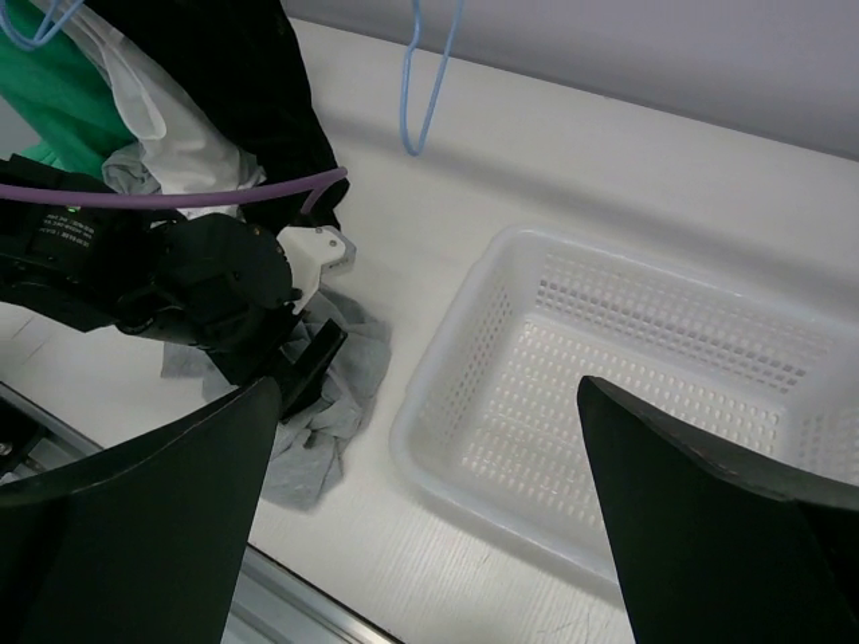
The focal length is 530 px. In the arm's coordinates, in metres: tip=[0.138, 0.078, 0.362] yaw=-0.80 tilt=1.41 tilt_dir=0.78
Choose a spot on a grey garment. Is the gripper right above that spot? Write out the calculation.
Grey garment: pixel (305, 466)
Spot straight below the gripper: (461, 553)
Offset right in the picture ≈ -0.140 m
Offset up in the picture ≈ 0.073 m
Picture right, in the arm's axes = (cos(yaw), sin(yaw)) = (cos(-0.80), sin(-0.80)) = (0.697, -0.717)
Picture up, in the arm's axes = (-sin(yaw), cos(yaw)) = (0.717, 0.697)
Move = offset right × picture right + offset up × picture up = -0.140 × (0.697, -0.717) + 0.073 × (0.717, 0.697) = (-0.045, 0.151) m
Goal = tip + move = (0.138, 0.078) + (-0.045, 0.151) = (0.093, 0.229) m
Distance to move = √((-0.045)² + 0.151²) = 0.158 m
Lined up (within 0.02 m)? 0.158 ≥ 0.02, so no
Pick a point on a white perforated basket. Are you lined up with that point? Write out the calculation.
White perforated basket: pixel (550, 311)
Spot straight below the gripper: (461, 553)
Offset right in the picture ≈ 0.102 m
Offset up in the picture ≈ 0.233 m
Picture right, in the arm's axes = (cos(yaw), sin(yaw)) = (cos(-0.80), sin(-0.80)) = (0.697, -0.717)
Picture up, in the arm's axes = (-sin(yaw), cos(yaw)) = (0.717, 0.697)
Move = offset right × picture right + offset up × picture up = 0.102 × (0.697, -0.717) + 0.233 × (0.717, 0.697) = (0.238, 0.089) m
Goal = tip + move = (0.138, 0.078) + (0.238, 0.089) = (0.376, 0.167) m
Distance to move = √(0.238² + 0.089²) = 0.254 m
Lined up (within 0.02 m)? 0.254 ≥ 0.02, so no
